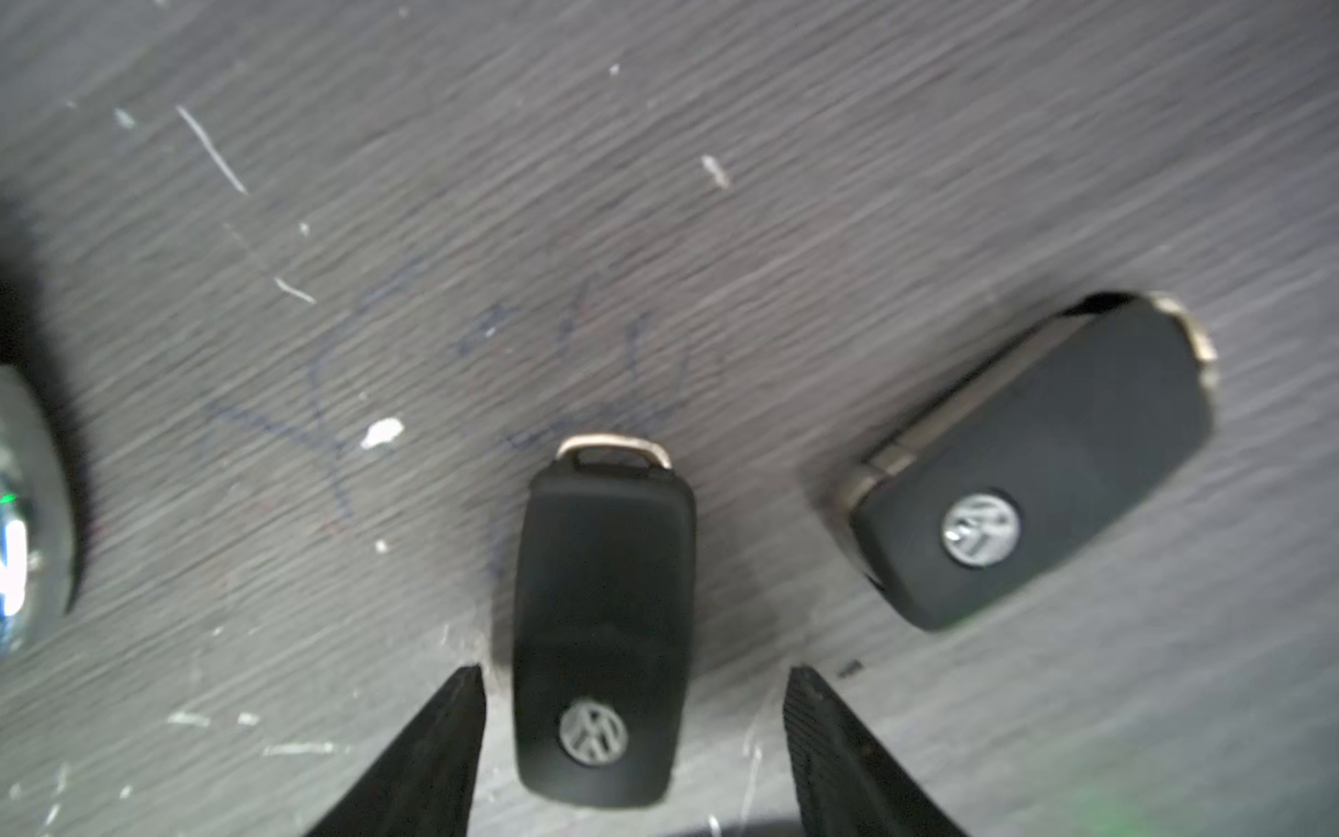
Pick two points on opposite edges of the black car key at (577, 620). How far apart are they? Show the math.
Physical size ≈ 3.1 cm
Endpoints: (513, 618), (692, 625)
Size in pixels = √((692 - 513)² + (625 - 618)²) = 179 px
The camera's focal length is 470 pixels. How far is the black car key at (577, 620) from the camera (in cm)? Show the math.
Distance = focal length × physical size / size in pixels = 470 × 3.1 / 179 = 8.1 cm
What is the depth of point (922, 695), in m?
0.102
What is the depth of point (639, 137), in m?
0.083
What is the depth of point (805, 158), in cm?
8.4
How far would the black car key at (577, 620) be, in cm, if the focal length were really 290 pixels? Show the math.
Distance = focal length × physical size / size in pixels = 290 × 3.1 / 179 = 5.0 cm
